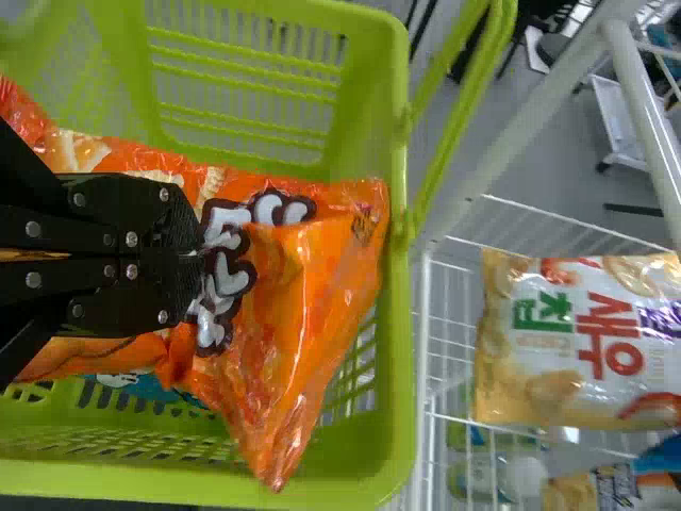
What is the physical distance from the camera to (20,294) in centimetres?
9.3

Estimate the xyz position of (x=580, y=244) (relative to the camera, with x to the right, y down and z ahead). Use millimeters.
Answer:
(908, -34, 1609)

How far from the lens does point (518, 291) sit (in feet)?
1.38

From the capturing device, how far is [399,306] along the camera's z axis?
0.21m

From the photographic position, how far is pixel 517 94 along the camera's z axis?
6.293ft

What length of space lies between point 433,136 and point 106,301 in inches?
65.75

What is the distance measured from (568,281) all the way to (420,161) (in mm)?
1245

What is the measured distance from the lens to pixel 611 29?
23.7 centimetres

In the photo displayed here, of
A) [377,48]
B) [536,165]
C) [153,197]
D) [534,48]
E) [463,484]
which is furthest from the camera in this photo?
[534,48]

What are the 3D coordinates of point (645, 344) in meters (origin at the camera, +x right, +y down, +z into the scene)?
(0.255, 0.078, 0.354)

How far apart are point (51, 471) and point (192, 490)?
0.05 m

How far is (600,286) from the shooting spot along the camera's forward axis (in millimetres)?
393

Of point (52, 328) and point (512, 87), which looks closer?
point (52, 328)

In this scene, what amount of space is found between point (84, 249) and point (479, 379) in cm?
37.4

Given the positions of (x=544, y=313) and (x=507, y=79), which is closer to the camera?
(x=544, y=313)

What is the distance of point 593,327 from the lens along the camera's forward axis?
37.4cm

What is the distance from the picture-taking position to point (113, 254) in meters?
0.13

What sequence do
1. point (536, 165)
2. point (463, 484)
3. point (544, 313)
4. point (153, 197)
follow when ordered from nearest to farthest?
point (153, 197) < point (544, 313) < point (463, 484) < point (536, 165)

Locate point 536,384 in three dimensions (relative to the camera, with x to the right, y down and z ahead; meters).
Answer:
(0.173, 0.119, 0.376)

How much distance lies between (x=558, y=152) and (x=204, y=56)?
70.57 inches

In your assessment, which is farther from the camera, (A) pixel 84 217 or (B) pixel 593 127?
(B) pixel 593 127

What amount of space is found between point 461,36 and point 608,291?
0.30 m

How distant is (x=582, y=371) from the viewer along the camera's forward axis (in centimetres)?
36.1
